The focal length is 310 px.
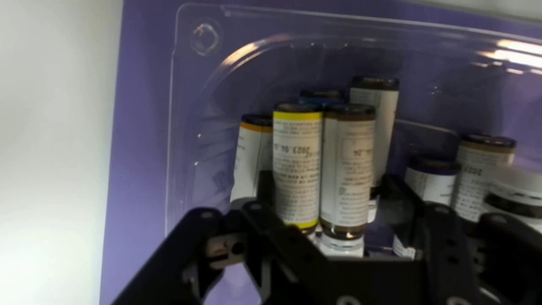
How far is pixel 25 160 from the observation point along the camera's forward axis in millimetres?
222

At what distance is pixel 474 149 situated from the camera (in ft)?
0.51

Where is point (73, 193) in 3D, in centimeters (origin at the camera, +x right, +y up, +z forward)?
(-14.3, -2.8, 22.2)

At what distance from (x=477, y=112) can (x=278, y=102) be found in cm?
10.9

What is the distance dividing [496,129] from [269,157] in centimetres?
12.5

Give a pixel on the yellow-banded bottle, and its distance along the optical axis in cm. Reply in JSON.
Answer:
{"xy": [296, 169], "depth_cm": 14.6}

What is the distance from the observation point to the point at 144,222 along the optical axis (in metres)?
0.22

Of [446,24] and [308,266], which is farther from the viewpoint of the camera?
[446,24]

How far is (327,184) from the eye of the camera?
0.496 feet

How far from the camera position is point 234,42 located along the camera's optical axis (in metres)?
0.18

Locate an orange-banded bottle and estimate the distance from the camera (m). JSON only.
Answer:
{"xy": [250, 161], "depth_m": 0.168}

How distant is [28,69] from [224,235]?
19.3cm

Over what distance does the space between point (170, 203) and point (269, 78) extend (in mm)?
107

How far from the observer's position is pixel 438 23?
0.16m

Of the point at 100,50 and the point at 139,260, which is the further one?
the point at 139,260

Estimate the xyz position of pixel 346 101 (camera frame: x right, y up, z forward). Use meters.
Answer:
(0.041, 0.029, 0.174)

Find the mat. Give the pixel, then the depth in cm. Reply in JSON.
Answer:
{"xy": [137, 127], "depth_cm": 20.3}

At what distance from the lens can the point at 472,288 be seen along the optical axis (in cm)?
7.4

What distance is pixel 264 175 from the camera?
0.15m

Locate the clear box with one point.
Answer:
(241,55)

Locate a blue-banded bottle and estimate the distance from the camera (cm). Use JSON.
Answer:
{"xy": [320, 101], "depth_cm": 15.8}

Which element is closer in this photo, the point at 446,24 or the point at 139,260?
the point at 446,24

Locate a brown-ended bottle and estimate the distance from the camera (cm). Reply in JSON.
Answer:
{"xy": [347, 187], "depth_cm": 14.7}
